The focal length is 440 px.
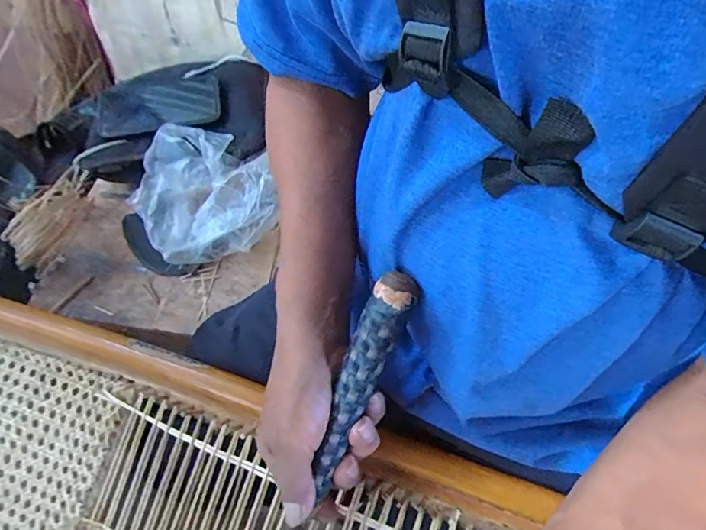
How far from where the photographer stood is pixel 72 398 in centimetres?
43.8

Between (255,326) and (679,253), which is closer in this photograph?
(679,253)

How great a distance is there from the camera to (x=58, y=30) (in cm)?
94.1

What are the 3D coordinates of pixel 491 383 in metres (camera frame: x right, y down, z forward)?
(0.089, 0.076, 0.272)

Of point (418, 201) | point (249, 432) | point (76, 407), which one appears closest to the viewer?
point (418, 201)

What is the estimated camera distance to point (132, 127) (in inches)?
24.45

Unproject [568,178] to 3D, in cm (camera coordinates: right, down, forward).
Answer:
(10.3, -4.1, 20.1)

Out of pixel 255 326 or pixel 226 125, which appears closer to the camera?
pixel 255 326

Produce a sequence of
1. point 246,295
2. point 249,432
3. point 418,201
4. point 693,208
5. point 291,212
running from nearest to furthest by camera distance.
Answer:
1. point 693,208
2. point 418,201
3. point 291,212
4. point 249,432
5. point 246,295

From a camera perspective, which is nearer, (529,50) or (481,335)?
(529,50)

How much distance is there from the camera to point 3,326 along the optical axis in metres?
0.47

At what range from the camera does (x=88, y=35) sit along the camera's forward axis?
0.94m

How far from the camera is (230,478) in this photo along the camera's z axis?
0.39 metres

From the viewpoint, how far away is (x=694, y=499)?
0.21 metres

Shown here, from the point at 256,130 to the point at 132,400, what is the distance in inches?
14.93

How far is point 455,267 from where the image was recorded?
0.26 metres

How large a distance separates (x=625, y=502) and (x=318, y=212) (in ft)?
0.86

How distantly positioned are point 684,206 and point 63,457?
517 millimetres

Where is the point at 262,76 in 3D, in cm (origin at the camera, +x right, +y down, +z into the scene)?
(-13.4, -28.4, 68.1)

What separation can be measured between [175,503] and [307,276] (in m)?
0.25

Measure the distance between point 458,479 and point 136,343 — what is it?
322 mm

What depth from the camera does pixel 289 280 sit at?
311 mm

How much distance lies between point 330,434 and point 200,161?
427mm
